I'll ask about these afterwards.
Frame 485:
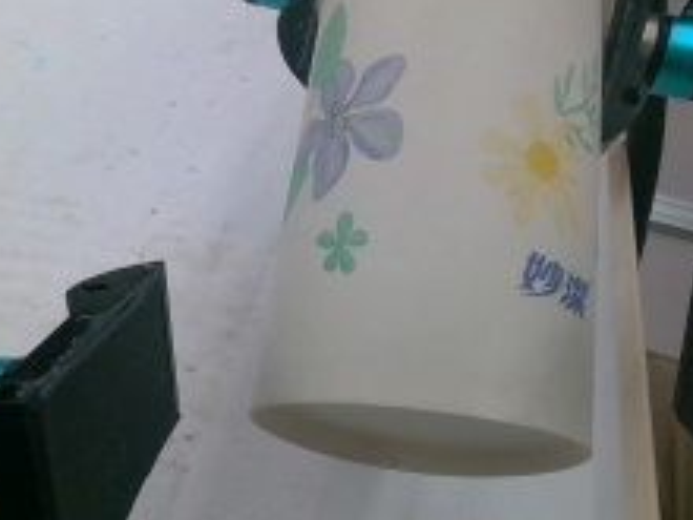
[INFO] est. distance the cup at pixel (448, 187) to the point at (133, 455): 5.6cm
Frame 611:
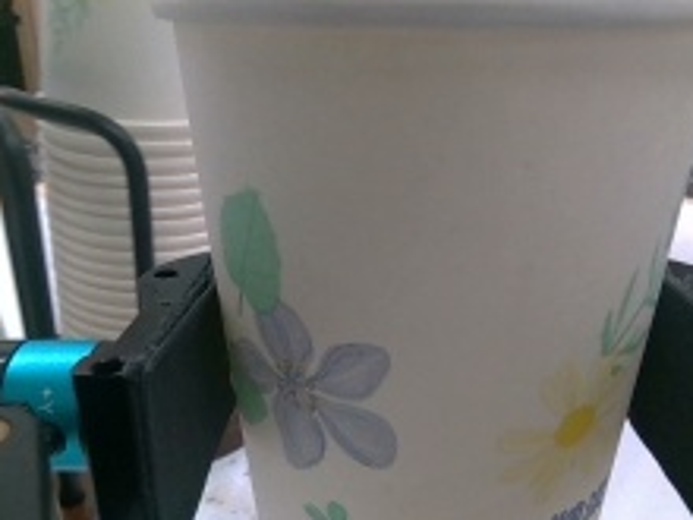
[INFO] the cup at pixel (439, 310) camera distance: 6.7cm
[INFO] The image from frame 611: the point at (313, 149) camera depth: 6.4cm
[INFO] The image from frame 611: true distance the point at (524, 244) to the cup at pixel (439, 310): 1.0cm
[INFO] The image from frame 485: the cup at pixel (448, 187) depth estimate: 9.7cm
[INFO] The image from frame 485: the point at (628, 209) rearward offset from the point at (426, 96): 21.2cm
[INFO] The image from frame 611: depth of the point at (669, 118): 6.5cm
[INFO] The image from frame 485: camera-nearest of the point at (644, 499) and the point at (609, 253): the point at (644, 499)
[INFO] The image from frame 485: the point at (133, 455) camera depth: 8.9cm
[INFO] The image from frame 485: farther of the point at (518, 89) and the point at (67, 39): the point at (67, 39)
